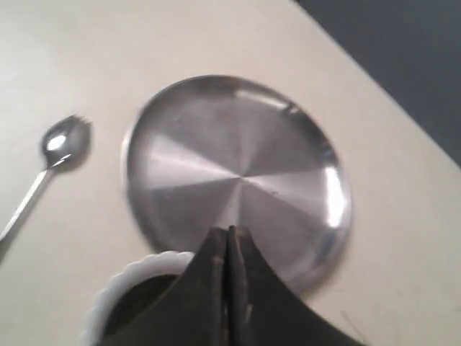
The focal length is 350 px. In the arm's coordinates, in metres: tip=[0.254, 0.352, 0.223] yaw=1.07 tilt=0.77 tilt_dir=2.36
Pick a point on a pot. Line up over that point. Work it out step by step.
Pot: pixel (137, 277)
Going straight down, the gripper lands at: (164, 278)
Gap right in the picture ≈ -0.020 m
Gap up in the picture ≈ -0.001 m
Picture right, in the arm's axes = (cos(yaw), sin(yaw)) = (cos(1.07), sin(1.07)) = (0.480, 0.877)
Picture up, in the arm's axes = (-sin(yaw), cos(yaw)) = (-0.877, 0.480)
Move = gap right × picture right + gap up × picture up = -0.020 × (0.480, 0.877) + (-0.001) × (-0.877, 0.480) = (-0.009, -0.018) m
New position = tip + move = (0.254, 0.352) + (-0.009, -0.018) = (0.245, 0.334) m
Distance to move = √((-0.009)² + (-0.018)²) = 0.02012 m
Lined up before the move (within 0.02 m)? 0.02012 ≥ 0.02, so no
